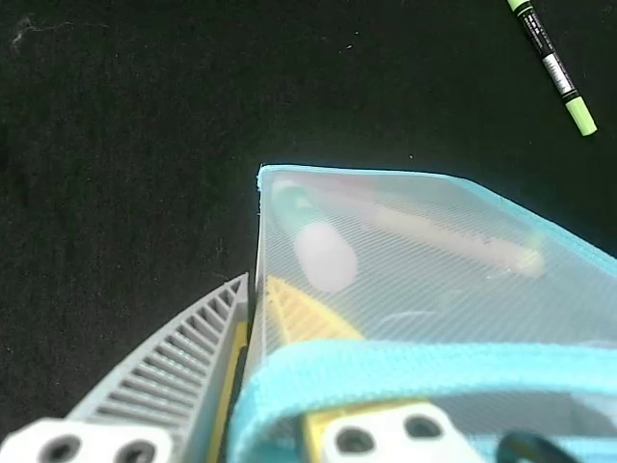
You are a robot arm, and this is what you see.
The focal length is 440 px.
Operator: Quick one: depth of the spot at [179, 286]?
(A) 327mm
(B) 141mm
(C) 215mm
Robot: (A)
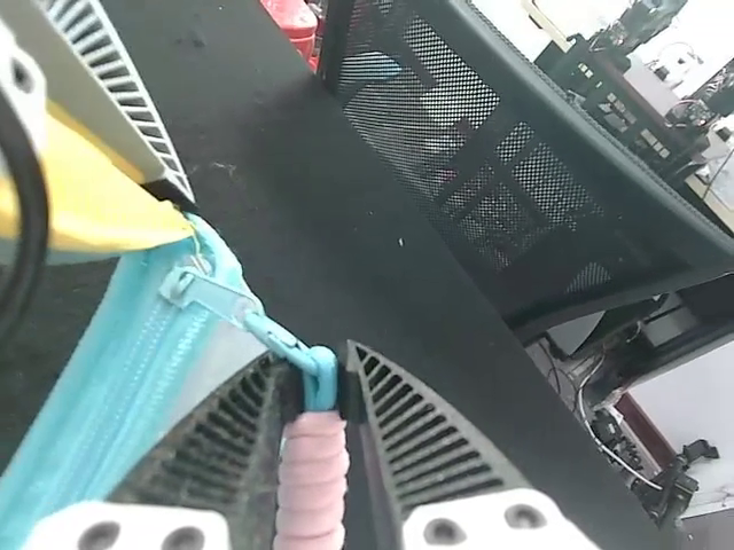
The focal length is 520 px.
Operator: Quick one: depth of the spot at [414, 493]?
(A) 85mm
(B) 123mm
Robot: (A)
